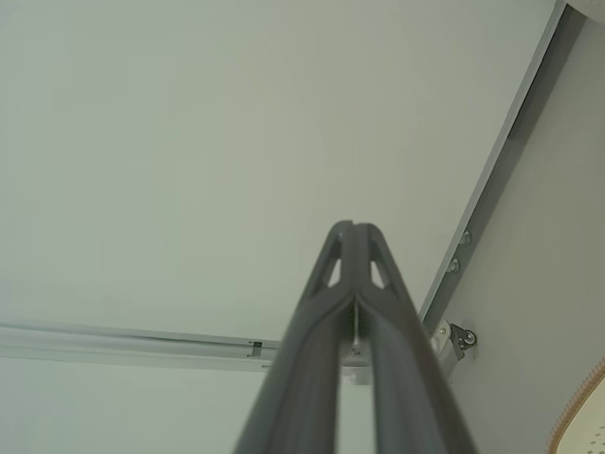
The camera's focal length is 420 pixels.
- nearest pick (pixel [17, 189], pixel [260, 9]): pixel [260, 9]
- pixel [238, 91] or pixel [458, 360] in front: pixel [238, 91]
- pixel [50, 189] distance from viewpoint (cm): 86
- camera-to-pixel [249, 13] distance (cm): 67
